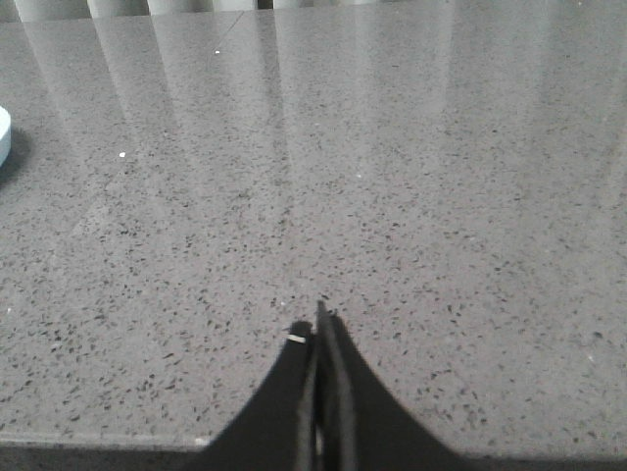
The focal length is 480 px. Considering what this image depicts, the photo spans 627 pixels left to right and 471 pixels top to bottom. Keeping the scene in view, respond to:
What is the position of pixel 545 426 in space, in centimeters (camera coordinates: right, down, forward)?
(7.1, 6.1, 14.7)

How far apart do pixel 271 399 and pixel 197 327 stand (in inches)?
4.63

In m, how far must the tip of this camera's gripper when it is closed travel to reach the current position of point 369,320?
0.073

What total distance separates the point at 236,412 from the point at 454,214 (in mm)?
143

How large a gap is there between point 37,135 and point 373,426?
1.195 feet

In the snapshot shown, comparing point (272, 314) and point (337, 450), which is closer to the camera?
point (337, 450)

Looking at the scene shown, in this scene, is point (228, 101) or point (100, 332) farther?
point (228, 101)

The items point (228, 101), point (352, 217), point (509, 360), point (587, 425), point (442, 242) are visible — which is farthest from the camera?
point (228, 101)

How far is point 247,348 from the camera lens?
0.586 feet

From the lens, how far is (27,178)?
0.302 m

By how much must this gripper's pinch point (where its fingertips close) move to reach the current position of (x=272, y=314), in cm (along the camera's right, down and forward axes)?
(-1.8, 0.4, 7.6)

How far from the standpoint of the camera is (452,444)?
14.5 centimetres

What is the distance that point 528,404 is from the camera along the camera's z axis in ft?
0.504

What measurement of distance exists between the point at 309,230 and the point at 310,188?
0.129 ft

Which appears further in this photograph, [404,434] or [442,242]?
[442,242]

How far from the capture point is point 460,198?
25.2cm

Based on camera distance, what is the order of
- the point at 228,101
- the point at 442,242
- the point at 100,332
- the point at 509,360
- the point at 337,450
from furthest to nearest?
the point at 228,101 > the point at 442,242 > the point at 100,332 > the point at 509,360 > the point at 337,450

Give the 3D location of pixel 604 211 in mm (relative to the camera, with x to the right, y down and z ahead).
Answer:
(142, -6, 235)

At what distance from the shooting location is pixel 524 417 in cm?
15.0

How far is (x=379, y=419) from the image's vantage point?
0.238 feet

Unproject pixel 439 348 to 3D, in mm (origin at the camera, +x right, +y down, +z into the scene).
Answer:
(46, 45, 173)

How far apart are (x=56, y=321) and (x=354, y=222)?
138mm

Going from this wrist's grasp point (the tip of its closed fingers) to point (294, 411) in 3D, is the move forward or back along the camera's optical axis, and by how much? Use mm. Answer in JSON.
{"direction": "back", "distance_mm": 41}

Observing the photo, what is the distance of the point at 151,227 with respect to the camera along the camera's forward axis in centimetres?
24.9

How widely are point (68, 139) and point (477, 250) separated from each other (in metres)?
0.288

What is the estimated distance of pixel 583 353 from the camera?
0.168 meters

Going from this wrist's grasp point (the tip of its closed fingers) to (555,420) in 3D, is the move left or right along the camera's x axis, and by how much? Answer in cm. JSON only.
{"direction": "right", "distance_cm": 7.2}
